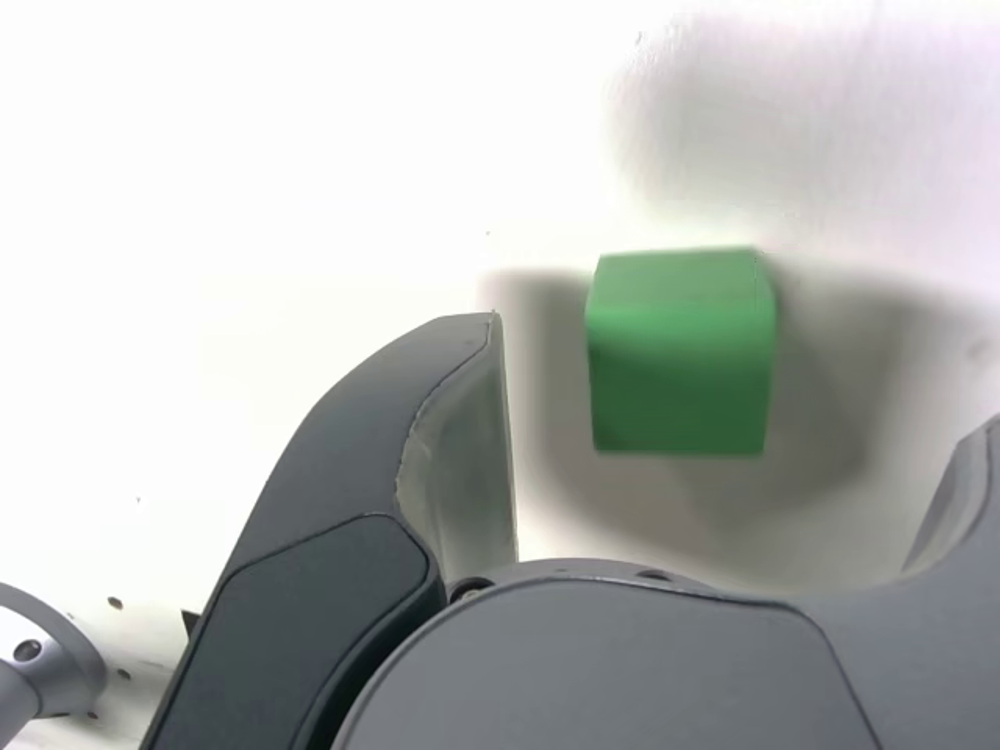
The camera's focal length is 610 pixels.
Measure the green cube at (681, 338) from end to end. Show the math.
Physical size ≈ 5.1 cm
Edge pixels: (681, 252), (681, 452)
Size in the image = 452 - 252 = 200 px
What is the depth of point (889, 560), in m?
0.20
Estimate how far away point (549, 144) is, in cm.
15.8
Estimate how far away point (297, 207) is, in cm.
18.3
